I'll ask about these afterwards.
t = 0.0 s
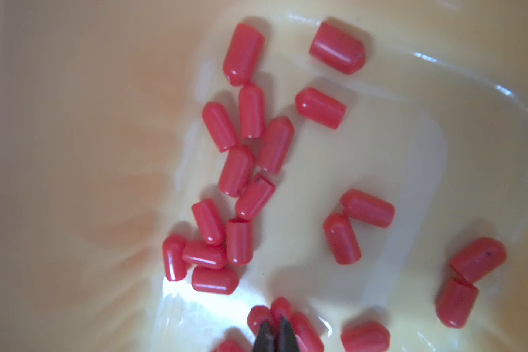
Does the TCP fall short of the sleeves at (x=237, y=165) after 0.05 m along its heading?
No

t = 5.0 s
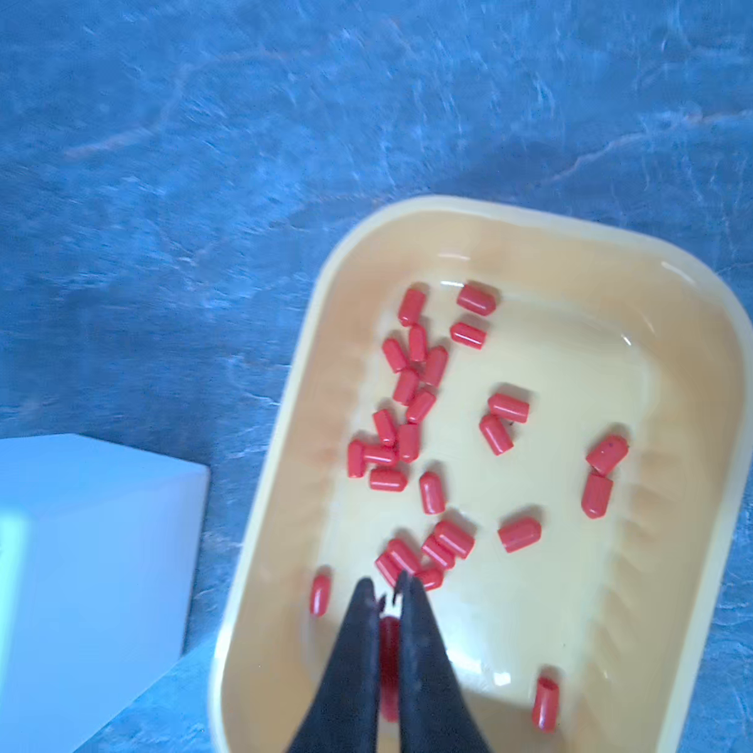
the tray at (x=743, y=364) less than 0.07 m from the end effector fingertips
No

